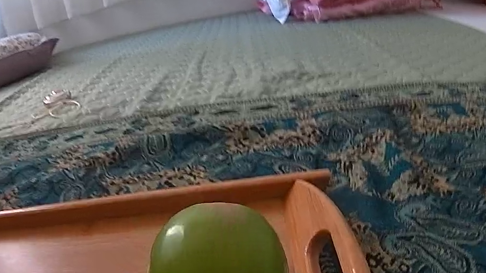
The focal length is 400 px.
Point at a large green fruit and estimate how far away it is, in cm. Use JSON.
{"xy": [218, 266], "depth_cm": 11.3}
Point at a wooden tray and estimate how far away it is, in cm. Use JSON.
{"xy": [41, 258], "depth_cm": 30.7}
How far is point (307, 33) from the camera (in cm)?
97.0
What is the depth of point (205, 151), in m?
0.44
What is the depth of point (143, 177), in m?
0.41
